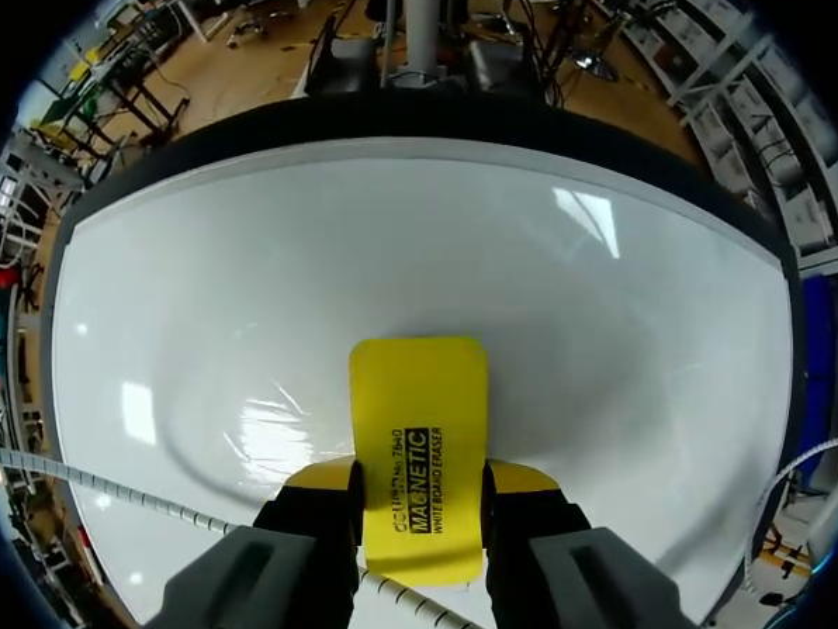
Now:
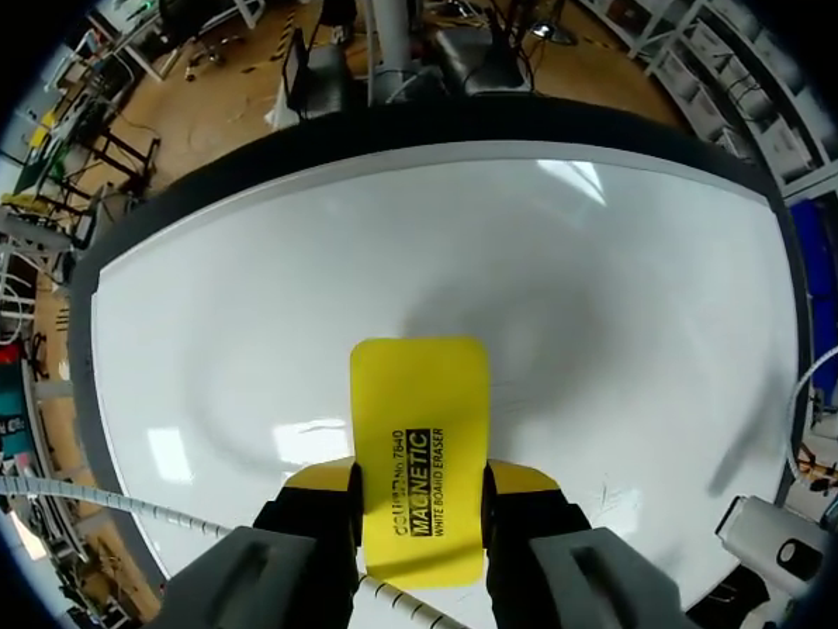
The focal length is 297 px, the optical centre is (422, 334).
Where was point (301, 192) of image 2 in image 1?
[212, 182]
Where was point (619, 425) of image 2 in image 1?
hidden
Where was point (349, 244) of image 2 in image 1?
[229, 240]
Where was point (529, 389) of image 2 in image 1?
hidden
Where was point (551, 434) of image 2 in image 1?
hidden
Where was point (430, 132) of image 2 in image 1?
[348, 126]
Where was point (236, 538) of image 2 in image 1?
on the gripper
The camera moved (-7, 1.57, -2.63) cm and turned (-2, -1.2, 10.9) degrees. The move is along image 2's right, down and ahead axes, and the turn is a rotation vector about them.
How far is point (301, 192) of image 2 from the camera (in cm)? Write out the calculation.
Match in image 1: (212, 182)
Lens distortion: too large to triangulate
Depth by eye ≈ 16.1 cm
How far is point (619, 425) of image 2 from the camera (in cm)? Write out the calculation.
Match in image 1: hidden, so can't triangulate
Depth by eye ≈ 15.3 cm
